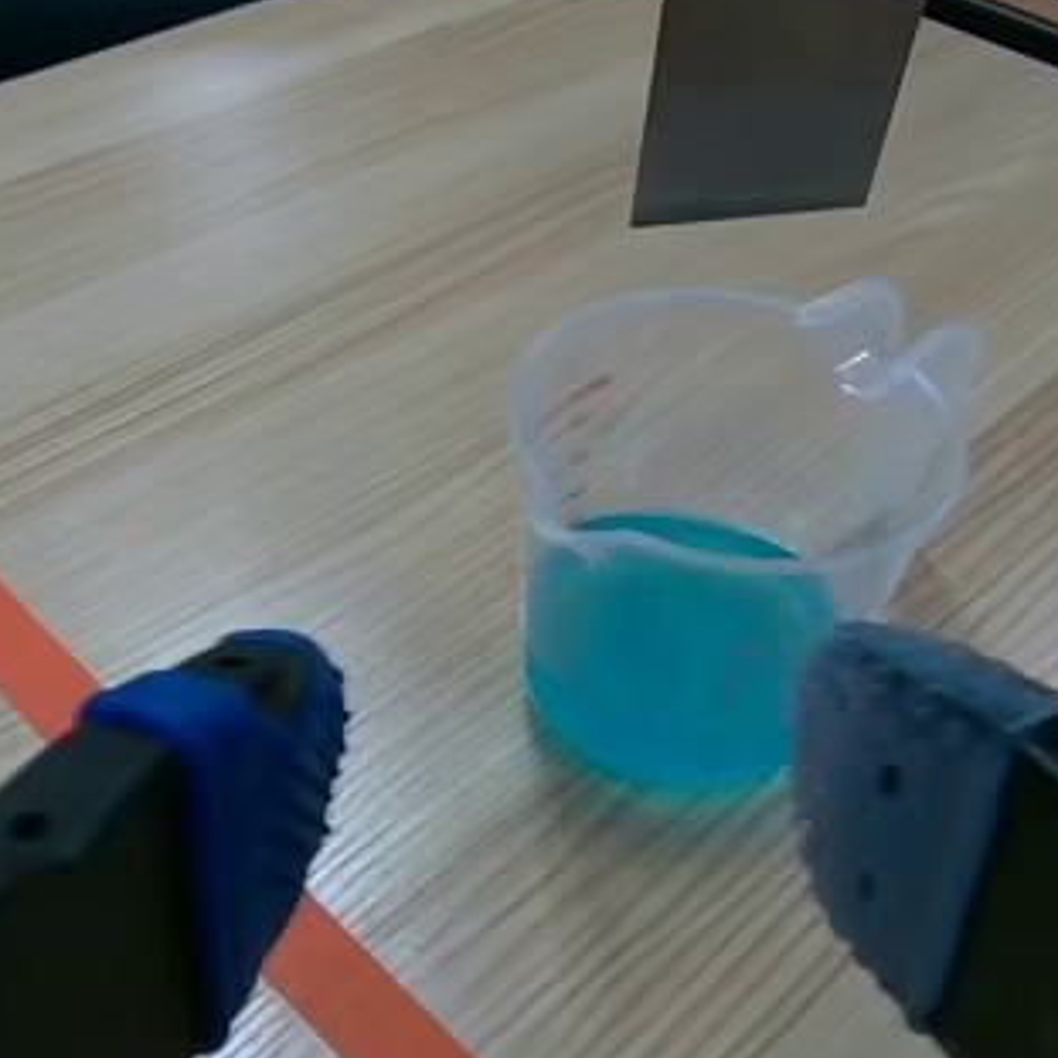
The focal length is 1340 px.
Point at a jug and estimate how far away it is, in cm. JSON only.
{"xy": [743, 457], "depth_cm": 33.0}
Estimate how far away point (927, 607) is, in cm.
36.1
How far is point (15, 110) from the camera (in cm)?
53.2
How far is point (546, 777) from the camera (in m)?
0.318
